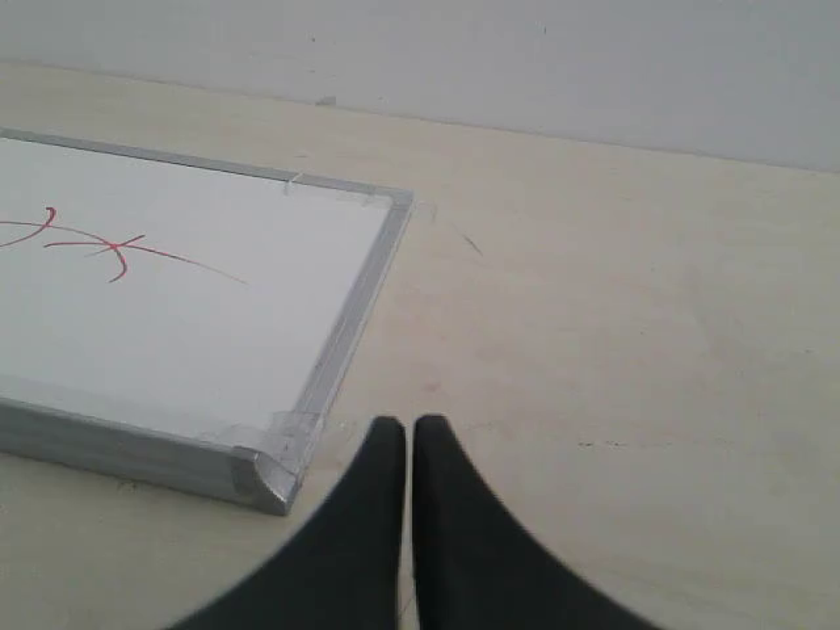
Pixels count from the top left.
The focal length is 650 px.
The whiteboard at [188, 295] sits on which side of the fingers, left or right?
left
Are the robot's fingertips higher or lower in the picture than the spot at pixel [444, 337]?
lower
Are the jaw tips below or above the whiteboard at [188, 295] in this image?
below
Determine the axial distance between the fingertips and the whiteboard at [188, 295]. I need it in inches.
11.2
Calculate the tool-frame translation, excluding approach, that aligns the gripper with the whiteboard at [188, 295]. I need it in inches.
left: 5.6 and down: 3.0
